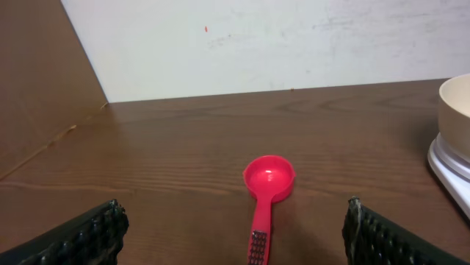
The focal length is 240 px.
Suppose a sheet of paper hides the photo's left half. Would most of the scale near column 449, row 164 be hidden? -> no
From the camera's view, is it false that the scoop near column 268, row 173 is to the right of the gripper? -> no
